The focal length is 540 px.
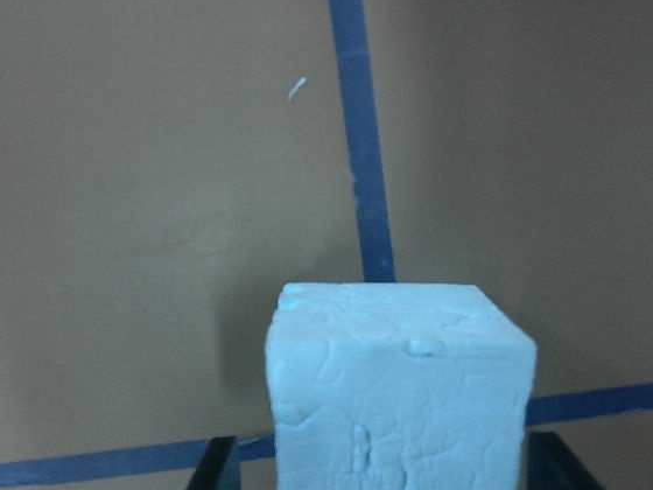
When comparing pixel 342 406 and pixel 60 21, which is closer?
pixel 342 406

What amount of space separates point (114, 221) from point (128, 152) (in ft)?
0.072

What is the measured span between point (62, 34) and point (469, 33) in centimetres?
12.0

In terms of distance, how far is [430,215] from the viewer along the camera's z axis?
170mm

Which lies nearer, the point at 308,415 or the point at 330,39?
the point at 308,415

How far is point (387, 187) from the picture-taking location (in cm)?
16.8

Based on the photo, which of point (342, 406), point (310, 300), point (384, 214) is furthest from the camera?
point (384, 214)

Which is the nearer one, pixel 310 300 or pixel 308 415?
pixel 308 415

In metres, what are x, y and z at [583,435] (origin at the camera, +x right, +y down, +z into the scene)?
(0.088, 0.065, 0.181)

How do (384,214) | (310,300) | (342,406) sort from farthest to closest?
(384,214) > (310,300) > (342,406)

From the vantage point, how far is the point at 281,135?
0.546 feet

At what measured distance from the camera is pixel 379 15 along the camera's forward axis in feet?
0.527

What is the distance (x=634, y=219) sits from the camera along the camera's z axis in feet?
0.555

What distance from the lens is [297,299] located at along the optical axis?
0.492 ft

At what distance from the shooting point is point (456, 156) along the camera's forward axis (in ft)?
0.547

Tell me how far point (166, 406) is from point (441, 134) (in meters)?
0.126

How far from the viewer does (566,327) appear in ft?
0.574

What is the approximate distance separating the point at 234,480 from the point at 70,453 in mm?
76

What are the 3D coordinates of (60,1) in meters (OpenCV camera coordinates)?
(-0.078, -0.071, 0.161)

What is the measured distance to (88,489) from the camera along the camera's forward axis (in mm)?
186

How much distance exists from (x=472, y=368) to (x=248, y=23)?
0.381ft

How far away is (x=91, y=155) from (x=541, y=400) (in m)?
0.165

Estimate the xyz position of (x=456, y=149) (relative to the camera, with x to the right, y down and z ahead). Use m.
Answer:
(0.040, -0.029, 0.166)
